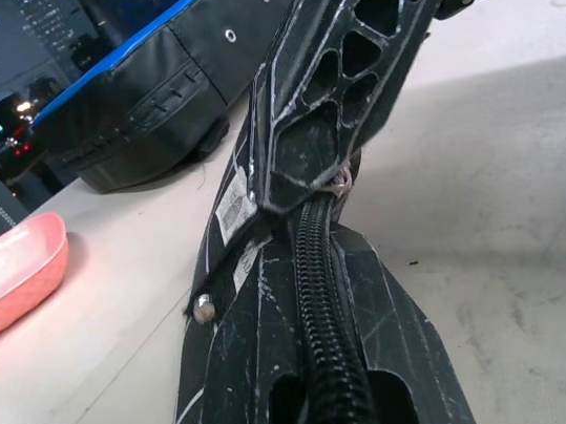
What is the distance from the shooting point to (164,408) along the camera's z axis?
17.8 centimetres

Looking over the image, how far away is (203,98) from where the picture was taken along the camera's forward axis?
396 millimetres

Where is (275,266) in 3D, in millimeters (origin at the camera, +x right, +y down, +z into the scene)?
(-1, 10, 72)

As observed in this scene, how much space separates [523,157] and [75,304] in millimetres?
306

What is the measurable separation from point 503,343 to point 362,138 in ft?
0.33

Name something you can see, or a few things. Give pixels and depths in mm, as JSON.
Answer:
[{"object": "zipper", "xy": [326, 367], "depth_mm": 57}]

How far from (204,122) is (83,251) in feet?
0.55

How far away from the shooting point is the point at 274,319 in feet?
0.21

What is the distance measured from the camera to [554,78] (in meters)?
0.26

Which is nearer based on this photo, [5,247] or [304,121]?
[304,121]

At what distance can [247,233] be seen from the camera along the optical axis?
3.96 inches

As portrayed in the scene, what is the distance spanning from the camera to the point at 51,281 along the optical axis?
0.31 meters

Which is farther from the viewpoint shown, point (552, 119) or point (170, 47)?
point (170, 47)

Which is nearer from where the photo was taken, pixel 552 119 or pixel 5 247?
pixel 552 119

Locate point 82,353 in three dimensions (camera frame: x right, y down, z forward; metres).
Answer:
(-0.121, 0.086, 0.242)

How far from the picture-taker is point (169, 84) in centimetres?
37.3

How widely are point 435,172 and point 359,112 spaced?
0.568 feet

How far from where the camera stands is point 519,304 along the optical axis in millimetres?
147
